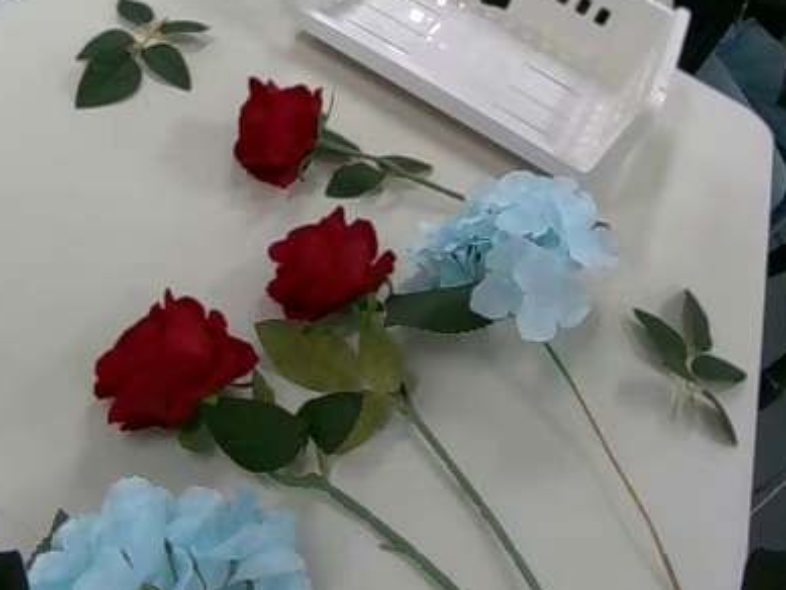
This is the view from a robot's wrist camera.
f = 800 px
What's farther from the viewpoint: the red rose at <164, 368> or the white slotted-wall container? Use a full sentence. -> Comparing the white slotted-wall container and the red rose at <164, 368>, the more distant object is the white slotted-wall container.
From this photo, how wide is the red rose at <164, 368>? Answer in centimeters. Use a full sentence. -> Side to side, the width of the red rose at <164, 368> is about 8.2 centimetres.
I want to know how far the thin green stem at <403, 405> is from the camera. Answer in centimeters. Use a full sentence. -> The thin green stem at <403, 405> lies at roughly 52.8 centimetres from the camera.
